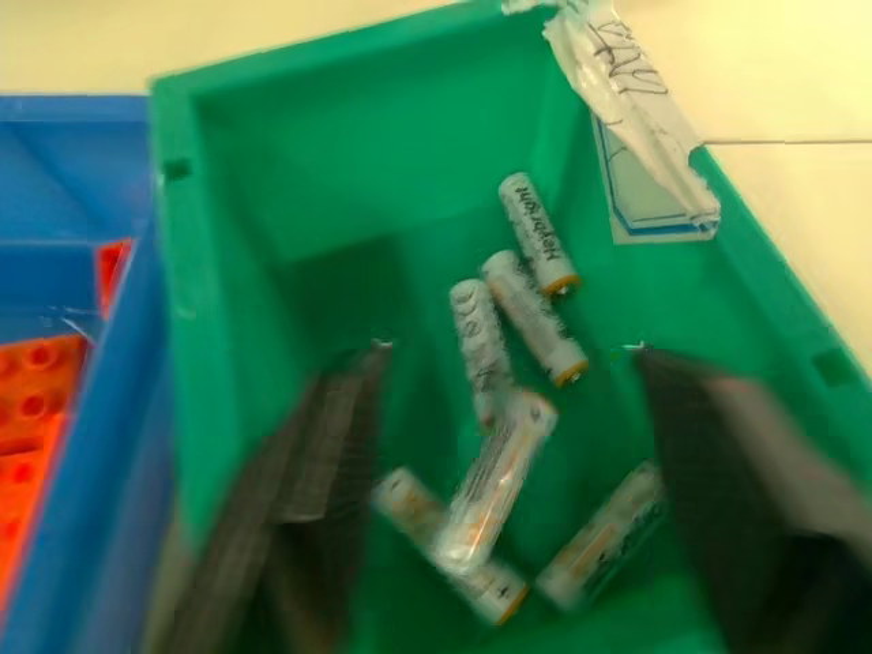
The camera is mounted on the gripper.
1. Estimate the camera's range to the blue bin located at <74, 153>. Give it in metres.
Roughly 0.178 metres from the viewpoint.
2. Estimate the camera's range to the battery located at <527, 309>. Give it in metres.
Roughly 0.194 metres from the viewpoint.
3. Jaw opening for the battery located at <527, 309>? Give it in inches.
My estimate is 0.5 inches.
